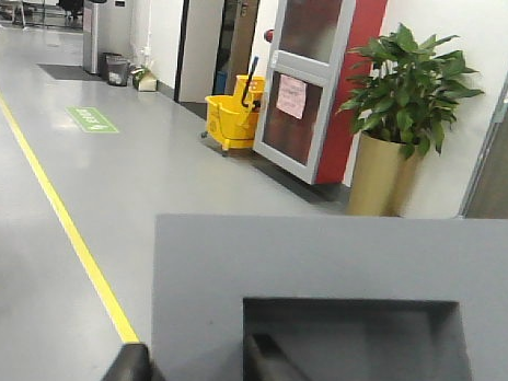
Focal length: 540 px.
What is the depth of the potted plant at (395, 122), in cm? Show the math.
Real size ≈ 50.1 cm
Endpoints: (340, 106), (443, 136)
Size in pixels = √((443 − 340)² + (136 − 106)²) = 107 px
Distance from the camera = focal length × real size ÷ size in pixels = 540 × 50.1 ÷ 107 = 252.8 cm
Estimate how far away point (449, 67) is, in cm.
246.2
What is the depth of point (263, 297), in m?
0.125
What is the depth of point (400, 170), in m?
2.705
